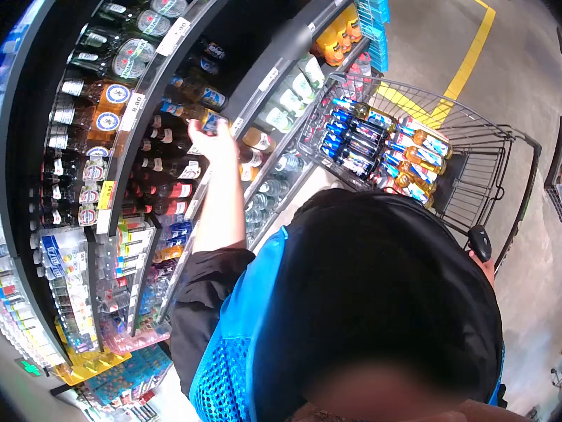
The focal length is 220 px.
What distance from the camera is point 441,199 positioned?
26.87 inches

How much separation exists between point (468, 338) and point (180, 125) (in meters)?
0.816

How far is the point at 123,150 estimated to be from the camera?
0.409 meters

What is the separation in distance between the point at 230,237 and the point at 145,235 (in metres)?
0.470

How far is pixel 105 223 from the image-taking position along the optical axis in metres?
0.478

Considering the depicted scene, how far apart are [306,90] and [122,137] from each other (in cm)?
78.1

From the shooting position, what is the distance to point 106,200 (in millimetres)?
445

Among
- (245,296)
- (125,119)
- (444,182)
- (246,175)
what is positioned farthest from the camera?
(246,175)

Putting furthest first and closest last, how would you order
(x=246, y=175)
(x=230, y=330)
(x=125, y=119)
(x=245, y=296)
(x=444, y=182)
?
(x=246, y=175) > (x=444, y=182) > (x=125, y=119) > (x=245, y=296) > (x=230, y=330)

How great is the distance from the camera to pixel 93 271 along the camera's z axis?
0.537m

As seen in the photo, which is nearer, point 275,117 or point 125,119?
point 125,119

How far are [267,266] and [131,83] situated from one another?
476 millimetres

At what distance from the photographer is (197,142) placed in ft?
1.518

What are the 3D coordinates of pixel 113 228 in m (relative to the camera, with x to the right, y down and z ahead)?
(-0.502, 0.047, 0.499)

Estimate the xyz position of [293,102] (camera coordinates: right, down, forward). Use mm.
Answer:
(51, -472, 853)

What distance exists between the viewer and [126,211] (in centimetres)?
61.9

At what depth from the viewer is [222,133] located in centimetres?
44.7

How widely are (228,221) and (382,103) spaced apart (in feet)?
6.177

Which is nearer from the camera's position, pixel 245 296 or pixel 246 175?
pixel 245 296

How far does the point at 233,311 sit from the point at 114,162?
0.527 metres

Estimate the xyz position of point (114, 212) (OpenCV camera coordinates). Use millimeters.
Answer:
(-471, 0, 477)

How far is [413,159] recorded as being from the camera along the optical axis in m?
0.748

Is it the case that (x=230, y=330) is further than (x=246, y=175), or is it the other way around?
(x=246, y=175)
